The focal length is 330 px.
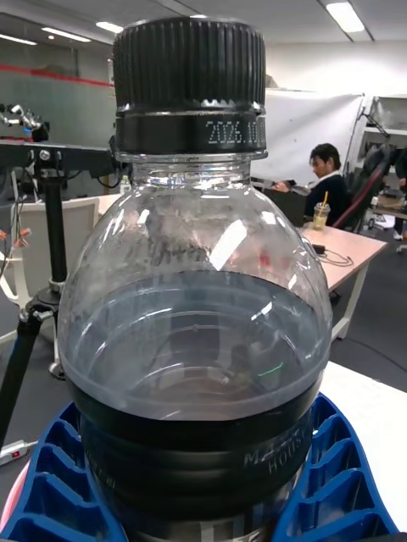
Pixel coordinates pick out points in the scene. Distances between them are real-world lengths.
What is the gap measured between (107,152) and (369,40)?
253.48 inches

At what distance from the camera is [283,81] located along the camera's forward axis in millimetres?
6007

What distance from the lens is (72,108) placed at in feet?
21.746

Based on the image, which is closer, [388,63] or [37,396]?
[37,396]

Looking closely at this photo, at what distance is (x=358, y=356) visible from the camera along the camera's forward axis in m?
2.231

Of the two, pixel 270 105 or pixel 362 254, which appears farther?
pixel 270 105

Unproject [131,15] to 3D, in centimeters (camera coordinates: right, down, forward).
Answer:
(-112.9, -415.5, 531.4)

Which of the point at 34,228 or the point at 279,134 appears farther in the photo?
the point at 279,134

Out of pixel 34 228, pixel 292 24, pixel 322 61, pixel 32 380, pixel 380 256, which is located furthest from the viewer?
pixel 322 61

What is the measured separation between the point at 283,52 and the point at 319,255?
570.3cm

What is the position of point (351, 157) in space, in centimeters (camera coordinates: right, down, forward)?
(237.7, -184.5, 526.1)

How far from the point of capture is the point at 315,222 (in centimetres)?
214.6

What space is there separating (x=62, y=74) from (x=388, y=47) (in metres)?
5.741

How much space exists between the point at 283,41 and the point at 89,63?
12.436 feet

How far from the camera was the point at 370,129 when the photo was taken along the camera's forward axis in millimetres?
5328

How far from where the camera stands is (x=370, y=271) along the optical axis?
356.4cm

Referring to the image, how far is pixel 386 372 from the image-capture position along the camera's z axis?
2100mm

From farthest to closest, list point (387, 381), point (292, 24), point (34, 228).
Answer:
point (292, 24), point (387, 381), point (34, 228)

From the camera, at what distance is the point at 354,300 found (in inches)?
87.59

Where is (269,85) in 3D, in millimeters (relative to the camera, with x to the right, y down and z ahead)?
(1258, -3504, 6186)

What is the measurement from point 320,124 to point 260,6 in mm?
1840

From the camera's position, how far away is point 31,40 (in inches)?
234.55

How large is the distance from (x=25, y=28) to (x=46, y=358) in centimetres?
660.5
